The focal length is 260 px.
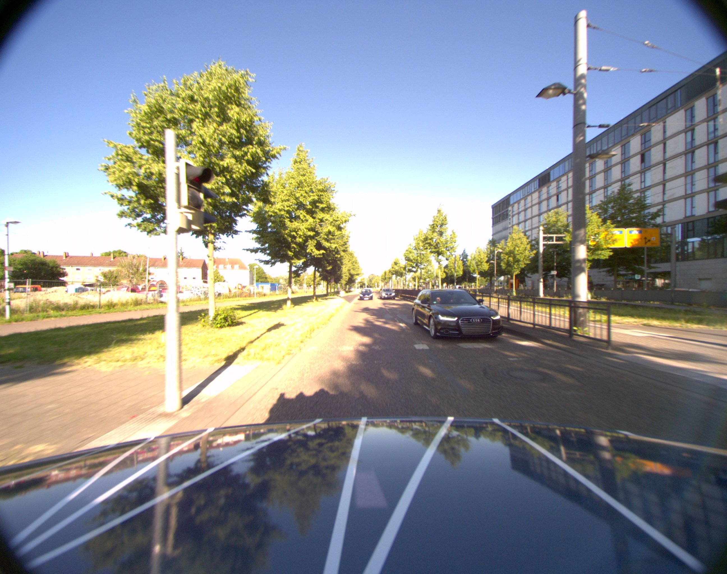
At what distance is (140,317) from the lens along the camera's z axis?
48.9 ft

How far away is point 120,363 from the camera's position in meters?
5.58

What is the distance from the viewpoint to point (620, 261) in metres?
29.9

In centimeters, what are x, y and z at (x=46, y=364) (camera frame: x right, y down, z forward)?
(-682, 160, 547)

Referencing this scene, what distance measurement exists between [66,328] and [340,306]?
15.0 metres

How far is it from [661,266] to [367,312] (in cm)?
4663

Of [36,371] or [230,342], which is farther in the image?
[230,342]

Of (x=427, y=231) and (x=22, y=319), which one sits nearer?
(x=22, y=319)

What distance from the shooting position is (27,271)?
62.9 meters

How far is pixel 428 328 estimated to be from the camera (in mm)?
8434

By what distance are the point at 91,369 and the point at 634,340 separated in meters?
12.5

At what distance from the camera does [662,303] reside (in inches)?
593

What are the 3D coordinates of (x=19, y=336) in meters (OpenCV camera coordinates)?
(-11.30, 1.53, 8.35)

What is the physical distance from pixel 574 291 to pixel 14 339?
1688 cm

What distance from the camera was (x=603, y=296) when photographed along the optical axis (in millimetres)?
19005

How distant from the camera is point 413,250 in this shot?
93.7 feet

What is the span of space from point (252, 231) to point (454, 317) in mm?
15016

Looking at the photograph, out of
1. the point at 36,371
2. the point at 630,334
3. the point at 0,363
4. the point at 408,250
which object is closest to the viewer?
the point at 36,371

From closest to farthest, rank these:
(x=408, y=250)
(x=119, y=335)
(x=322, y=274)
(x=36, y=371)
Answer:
1. (x=36, y=371)
2. (x=119, y=335)
3. (x=408, y=250)
4. (x=322, y=274)

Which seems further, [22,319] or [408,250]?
[408,250]

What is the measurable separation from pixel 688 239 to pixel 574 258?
45.6 m

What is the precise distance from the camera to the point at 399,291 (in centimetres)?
4126

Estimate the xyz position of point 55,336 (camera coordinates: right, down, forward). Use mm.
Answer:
(-10445, 1585, 8610)
